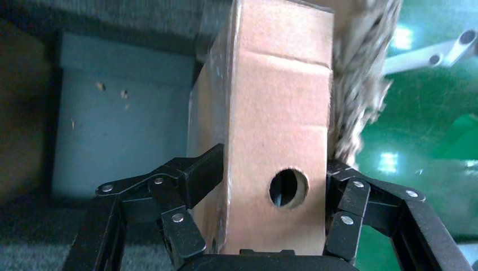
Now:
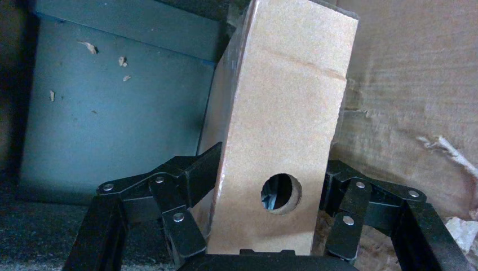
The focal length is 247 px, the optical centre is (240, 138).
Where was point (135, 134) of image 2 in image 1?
[137, 149]
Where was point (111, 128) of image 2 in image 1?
[119, 146]
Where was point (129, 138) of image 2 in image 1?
[133, 152]
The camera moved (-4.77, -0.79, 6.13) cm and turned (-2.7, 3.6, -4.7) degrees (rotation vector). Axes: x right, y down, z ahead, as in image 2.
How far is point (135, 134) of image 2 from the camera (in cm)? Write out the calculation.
Same point in image 1: (137, 149)
Lens distortion: small
Corrected for the turn = (137, 149) rotated by (2.7, -3.6, 4.7) degrees = (118, 128)
Disparity in x = 118 - 135 = -17 px
Pixels from centre = 118 - 240 = -122 px
Depth = (focal length × move right - pixels from centre × move ahead) / disparity = (247 × (-4.77) - (-122) × 6.13) / (-17) = (-1178.19 - (-747.86)) / (-17) = -430.33 / (-17) = 25.3 cm
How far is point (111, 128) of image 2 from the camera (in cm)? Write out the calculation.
Same point in image 1: (119, 146)
Lens distortion: small
Corrected for the turn = (119, 146) rotated by (2.7, -3.6, 4.7) degrees = (99, 124)
Disparity in x = 99 - 111 = -12 px
Pixels from centre = 99 - 240 = -141 px
Depth = (focal length × move right - pixels from centre × move ahead) / disparity = (247 × (-4.77) - (-141) × 6.13) / (-12) = (-1178.19 - (-864.33)) / (-12) = -313.86 / (-12) = 26.2 cm
